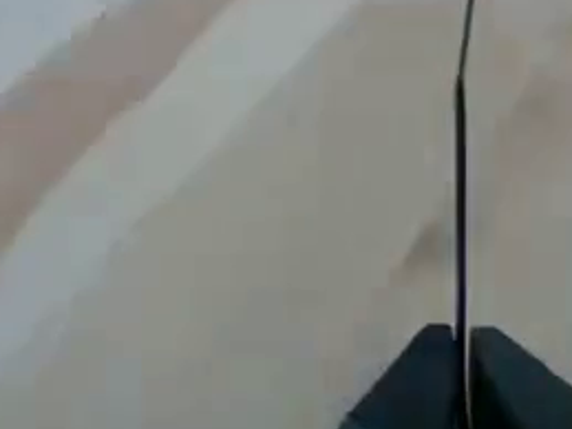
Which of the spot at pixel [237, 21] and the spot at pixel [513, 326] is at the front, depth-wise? The spot at pixel [513, 326].
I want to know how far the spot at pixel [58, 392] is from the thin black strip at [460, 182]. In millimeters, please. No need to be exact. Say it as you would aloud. Eighty-three millimetres.
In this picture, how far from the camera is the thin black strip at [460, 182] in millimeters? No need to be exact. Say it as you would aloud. One hundred forty-two millimetres.
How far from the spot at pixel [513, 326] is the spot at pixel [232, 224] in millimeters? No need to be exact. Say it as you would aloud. Fifty-seven millimetres.
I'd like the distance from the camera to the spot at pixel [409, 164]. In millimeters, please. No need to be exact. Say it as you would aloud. One hundred forty-six millimetres.
